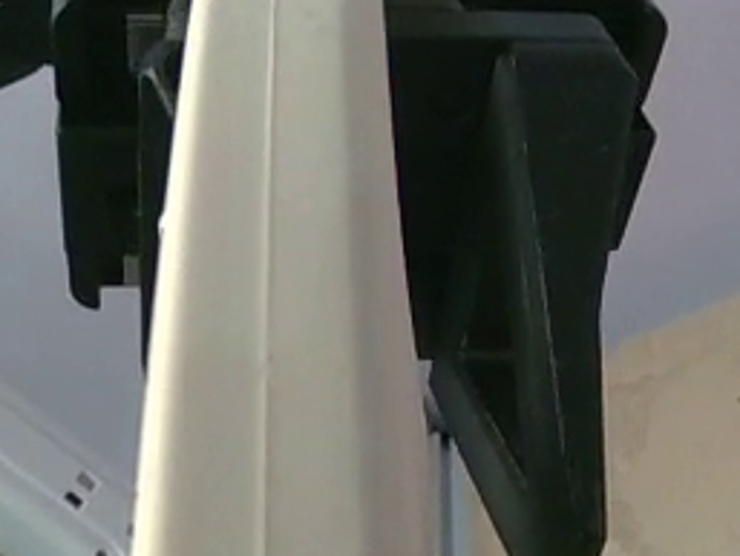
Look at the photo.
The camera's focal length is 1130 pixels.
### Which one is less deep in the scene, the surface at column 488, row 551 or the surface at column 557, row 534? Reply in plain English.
The surface at column 557, row 534 is in front.

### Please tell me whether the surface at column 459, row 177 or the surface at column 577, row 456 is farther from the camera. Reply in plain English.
Farther: the surface at column 459, row 177

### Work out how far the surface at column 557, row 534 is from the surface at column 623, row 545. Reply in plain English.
46.8cm

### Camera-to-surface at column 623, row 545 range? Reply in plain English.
I'd say 58.6cm.

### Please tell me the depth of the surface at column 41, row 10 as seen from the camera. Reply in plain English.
I'd say 26.7cm.

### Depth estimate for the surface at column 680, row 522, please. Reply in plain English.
Roughly 57.9cm from the viewpoint.

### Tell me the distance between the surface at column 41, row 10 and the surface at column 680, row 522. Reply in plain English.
Somewhere around 43.4cm.

